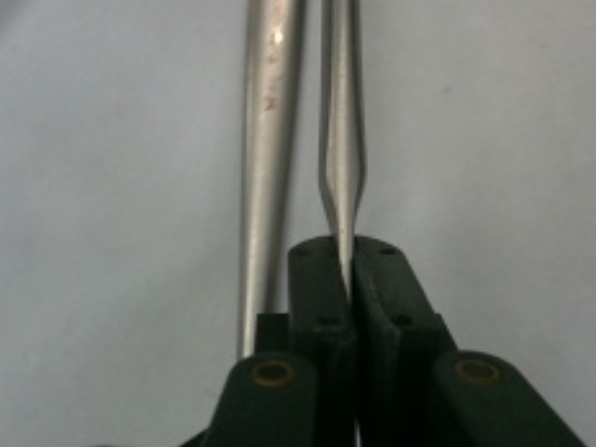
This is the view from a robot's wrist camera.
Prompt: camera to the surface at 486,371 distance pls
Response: 2.7 inches

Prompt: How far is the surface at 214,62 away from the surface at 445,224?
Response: 2.6 inches

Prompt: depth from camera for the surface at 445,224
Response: 5.1 inches

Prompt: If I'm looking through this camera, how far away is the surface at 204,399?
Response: 4.9 inches

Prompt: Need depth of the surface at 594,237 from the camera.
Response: 5.1 inches

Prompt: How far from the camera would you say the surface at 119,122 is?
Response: 5.2 inches

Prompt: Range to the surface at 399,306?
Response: 3.1 inches

